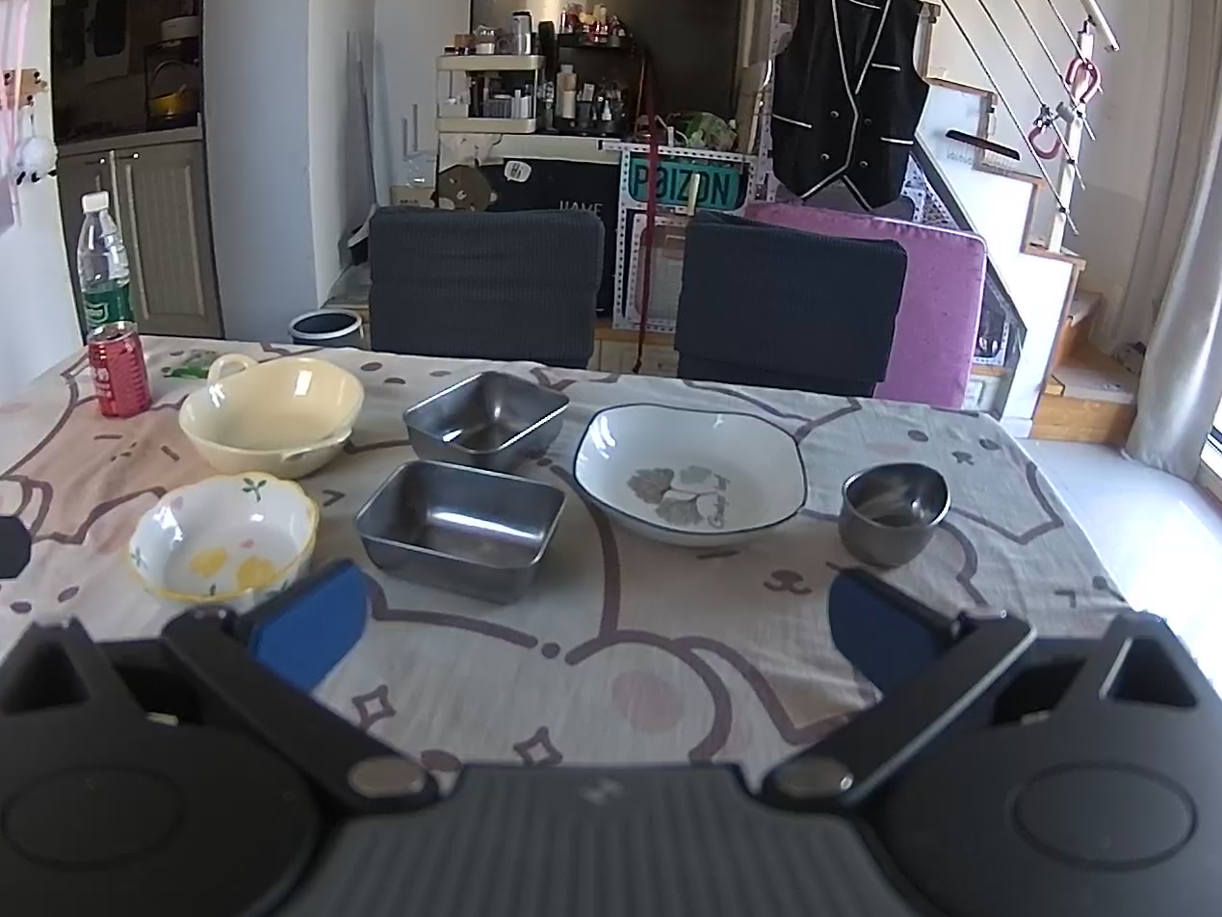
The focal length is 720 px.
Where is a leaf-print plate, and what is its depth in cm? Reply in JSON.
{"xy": [690, 475], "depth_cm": 64.2}
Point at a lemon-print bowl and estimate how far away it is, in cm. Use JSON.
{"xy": [221, 537], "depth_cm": 49.6}
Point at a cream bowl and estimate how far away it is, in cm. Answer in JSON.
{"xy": [271, 415], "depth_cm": 65.5}
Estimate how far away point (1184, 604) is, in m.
1.499
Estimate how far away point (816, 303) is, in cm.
118.3
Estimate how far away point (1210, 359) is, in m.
1.987
